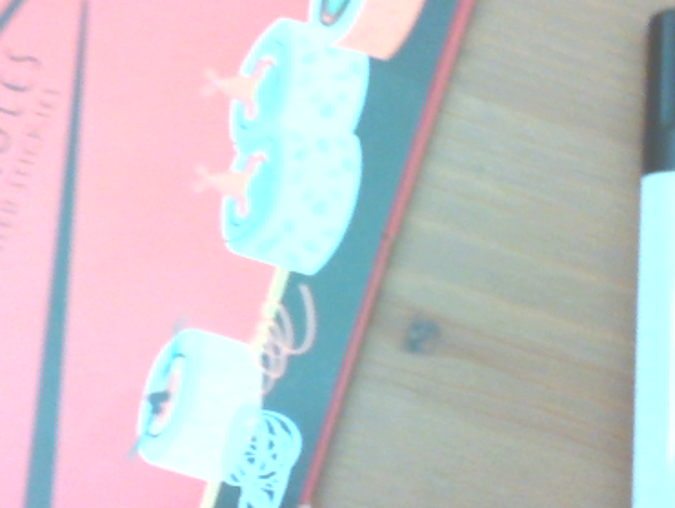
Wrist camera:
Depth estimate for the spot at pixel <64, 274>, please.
0.221 m
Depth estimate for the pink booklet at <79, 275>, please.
0.221 m
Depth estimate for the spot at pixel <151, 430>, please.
0.218 m
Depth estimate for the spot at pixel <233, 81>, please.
0.225 m
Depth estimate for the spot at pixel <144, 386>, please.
0.219 m
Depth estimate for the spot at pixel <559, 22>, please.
0.238 m
